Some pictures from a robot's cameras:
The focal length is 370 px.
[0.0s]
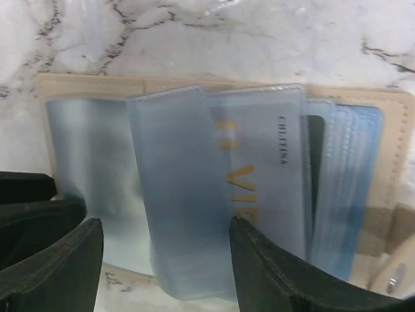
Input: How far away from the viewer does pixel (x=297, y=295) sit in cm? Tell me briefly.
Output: Somewhere near 7.1 centimetres.
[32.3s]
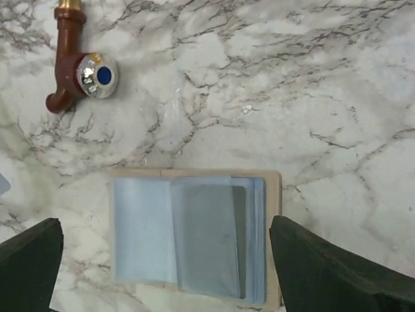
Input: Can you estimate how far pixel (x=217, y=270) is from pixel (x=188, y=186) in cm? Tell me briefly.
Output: Best guess: 6.9 centimetres.
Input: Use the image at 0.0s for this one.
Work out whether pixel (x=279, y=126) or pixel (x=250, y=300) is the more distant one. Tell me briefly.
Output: Pixel (x=279, y=126) sits farther back.
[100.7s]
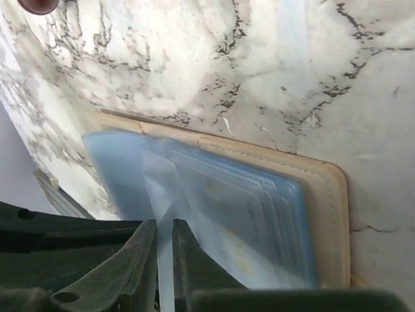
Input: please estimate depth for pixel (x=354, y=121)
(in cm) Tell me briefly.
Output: It's 9.1 centimetres away.
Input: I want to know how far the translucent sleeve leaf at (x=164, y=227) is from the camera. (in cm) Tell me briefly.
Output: Looks like 17.2 centimetres.
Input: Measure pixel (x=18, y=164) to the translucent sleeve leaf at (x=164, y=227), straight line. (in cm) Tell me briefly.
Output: 51.7 centimetres
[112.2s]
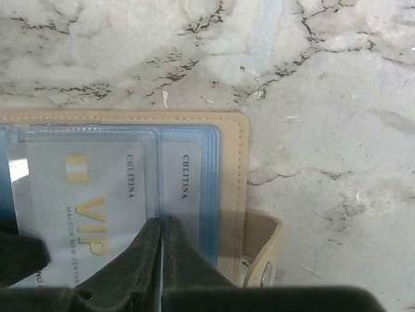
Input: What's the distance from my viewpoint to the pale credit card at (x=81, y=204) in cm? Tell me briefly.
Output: Close to 14.9 centimetres.
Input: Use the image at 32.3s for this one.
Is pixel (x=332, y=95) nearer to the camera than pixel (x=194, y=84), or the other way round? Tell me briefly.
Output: That's pixel (x=332, y=95).
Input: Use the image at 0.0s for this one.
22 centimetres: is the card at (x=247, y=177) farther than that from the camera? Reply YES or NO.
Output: NO
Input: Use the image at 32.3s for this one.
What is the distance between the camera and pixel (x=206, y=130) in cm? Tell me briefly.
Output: 29.3 centimetres from the camera.
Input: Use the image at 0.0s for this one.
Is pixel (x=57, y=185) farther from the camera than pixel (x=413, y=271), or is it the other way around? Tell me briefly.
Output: The more distant is pixel (x=57, y=185).
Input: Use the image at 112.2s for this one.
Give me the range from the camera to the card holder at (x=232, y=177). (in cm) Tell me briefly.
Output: 14.8 centimetres or so.
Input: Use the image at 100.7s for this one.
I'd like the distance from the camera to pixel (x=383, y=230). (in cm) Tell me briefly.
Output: It's roughly 10.0 centimetres from the lens.
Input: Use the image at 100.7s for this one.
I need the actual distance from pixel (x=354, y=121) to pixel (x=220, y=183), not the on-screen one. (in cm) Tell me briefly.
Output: Close to 5.7 centimetres.
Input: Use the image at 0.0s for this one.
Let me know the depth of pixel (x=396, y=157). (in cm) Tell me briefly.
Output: Around 13.7 centimetres.
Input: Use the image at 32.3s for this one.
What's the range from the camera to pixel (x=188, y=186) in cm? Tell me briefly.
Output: Roughly 28.8 centimetres.
